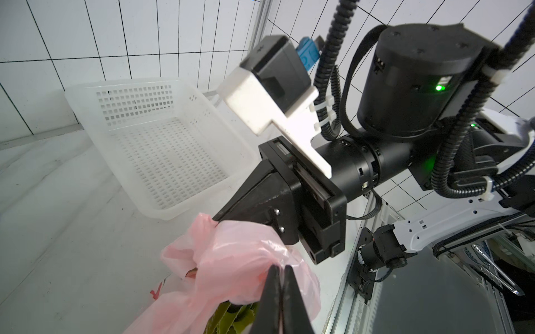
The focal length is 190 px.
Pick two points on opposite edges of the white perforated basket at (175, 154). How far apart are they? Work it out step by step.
Real size ~ 27.4 cm
Edge pixels: (107, 163), (206, 99)
Apparent size = sqrt((206 - 107)**2 + (163 - 99)**2) = 118 px
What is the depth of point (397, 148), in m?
0.165
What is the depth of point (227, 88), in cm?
10.0
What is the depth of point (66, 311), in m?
0.273
